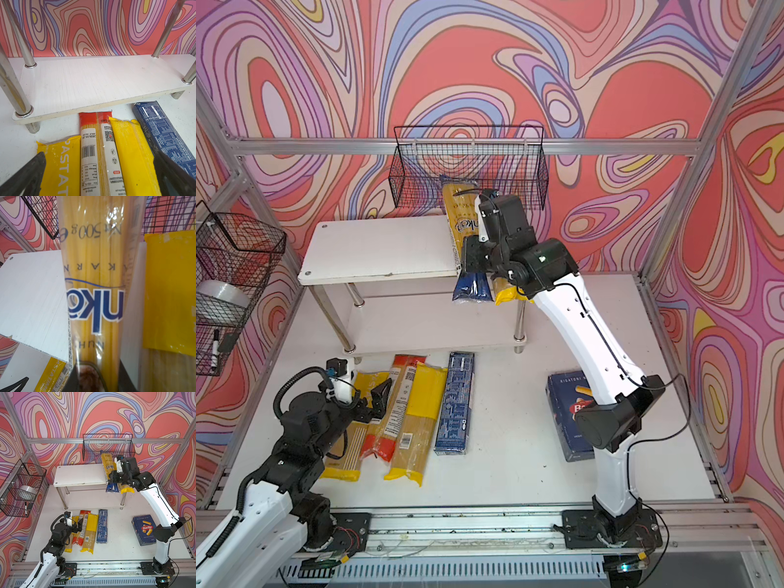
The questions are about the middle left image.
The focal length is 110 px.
[request] Check whether the yellow bag at (184, 297) lies right of the TCP.
[reply] Yes
[request] In this picture, how far from the camera is the yellow bag at (184, 297) in cm? Number only.
[reply] 10.1
